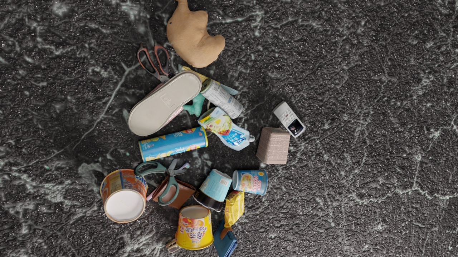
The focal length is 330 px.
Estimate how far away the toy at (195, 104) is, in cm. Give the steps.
Edges: (183, 109), (202, 95)
True size ≈ 7.5 cm
Size in the image = √((202 − 183)² + (109 − 95)²) = 24 px
Depth = focal length × true size / size in the image = 330 × 7.5 / 24 = 103.1 cm
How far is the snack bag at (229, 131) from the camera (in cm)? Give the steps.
Edges: (204, 112), (247, 146)
True size ≈ 18.1 cm
Size in the image = √((247 − 204)² + (146 − 112)²) = 55 px
Depth = focal length × true size / size in the image = 330 × 18.1 / 55 = 108.6 cm
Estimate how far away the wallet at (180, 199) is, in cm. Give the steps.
Edges: (152, 199), (195, 188)
True size ≈ 15.3 cm
Size in the image = √((195 − 152)² + (199 − 188)²) = 44 px
Depth = focal length × true size / size in the image = 330 × 15.3 / 44 = 114.8 cm
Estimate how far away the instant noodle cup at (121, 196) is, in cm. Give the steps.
Edges: (124, 168), (124, 223)
True size ≈ 17.3 cm
Size in the image = 223 − 168 = 55 px
Depth = focal length × true size / size in the image = 330 × 17.3 / 55 = 103.8 cm
